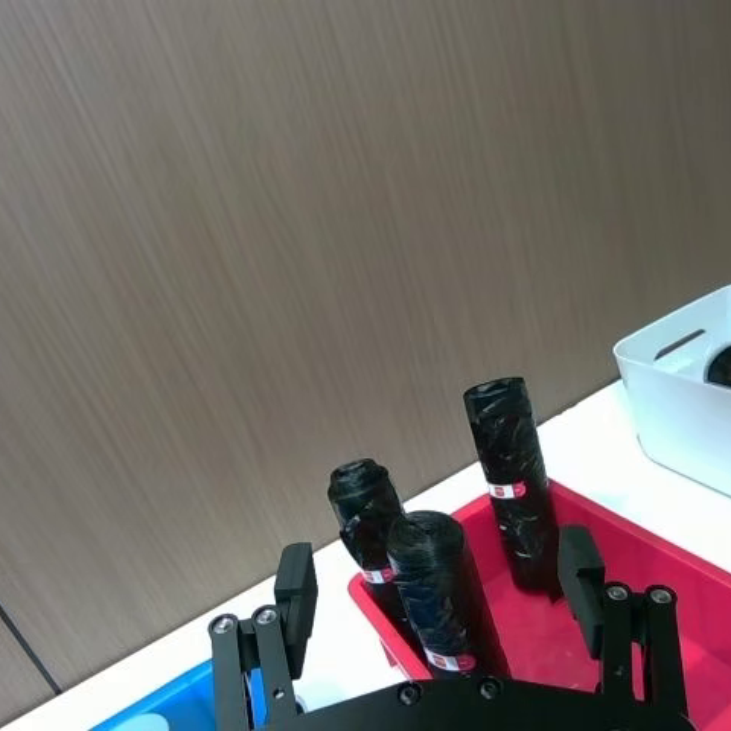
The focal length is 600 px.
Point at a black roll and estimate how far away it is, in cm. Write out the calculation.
Pixel: (431, 559)
Endpoints: (408, 610), (480, 587)
Span in pixels = √((480 − 408)² + (610 − 587)²) = 76 px
Physical span ≈ 3.9 cm
Distance from the camera = focal length × physical span / span in pixels = 600 × 3.9 / 76 = 30.8 cm
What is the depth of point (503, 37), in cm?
58.6
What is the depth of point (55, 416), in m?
0.473
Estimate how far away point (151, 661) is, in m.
0.520
